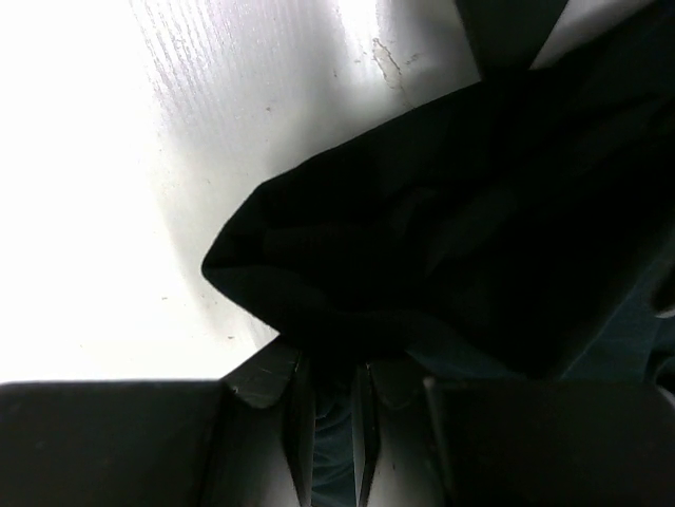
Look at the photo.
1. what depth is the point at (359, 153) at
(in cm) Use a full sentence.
Looking through the camera, the point at (359, 153) is about 13.0 centimeters away.
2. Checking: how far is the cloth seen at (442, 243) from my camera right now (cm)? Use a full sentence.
The cloth seen at (442, 243) lies at roughly 13.4 centimeters from the camera.
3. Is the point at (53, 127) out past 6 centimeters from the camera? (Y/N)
Y
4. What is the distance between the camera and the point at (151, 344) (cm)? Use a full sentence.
The camera is separated from the point at (151, 344) by 21.3 centimeters.
